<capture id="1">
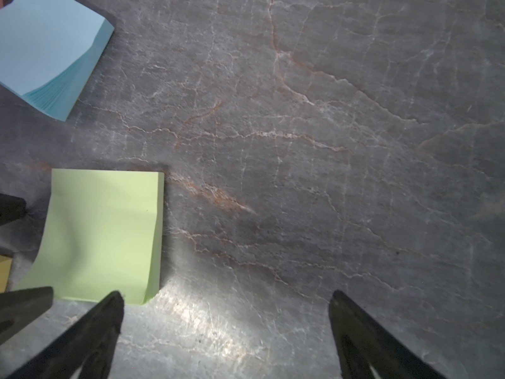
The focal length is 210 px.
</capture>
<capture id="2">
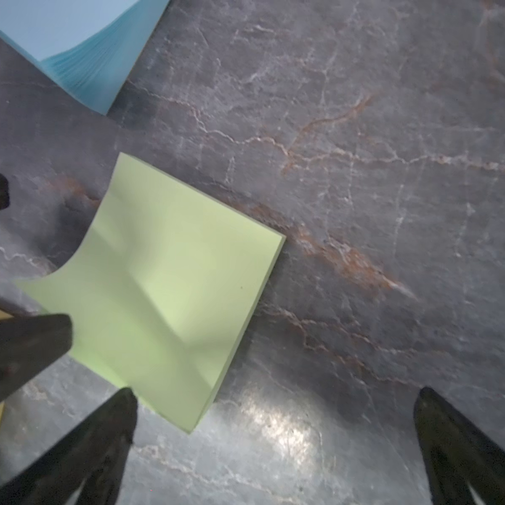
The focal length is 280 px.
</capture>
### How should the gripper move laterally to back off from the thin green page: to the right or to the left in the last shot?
right

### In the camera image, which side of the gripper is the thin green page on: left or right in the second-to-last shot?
left

